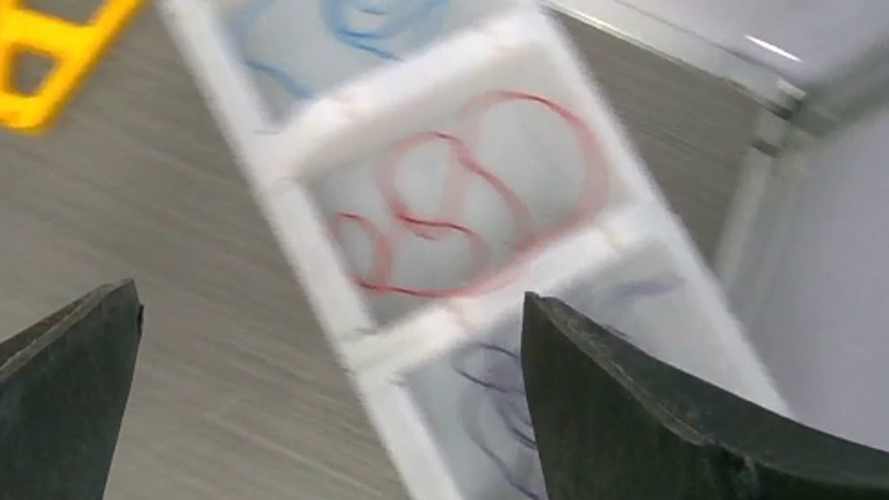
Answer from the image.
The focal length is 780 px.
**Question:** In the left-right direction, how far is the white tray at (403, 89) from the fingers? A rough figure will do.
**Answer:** Right 34 millimeters

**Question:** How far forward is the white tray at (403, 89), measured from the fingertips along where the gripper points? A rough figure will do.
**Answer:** 227 millimeters

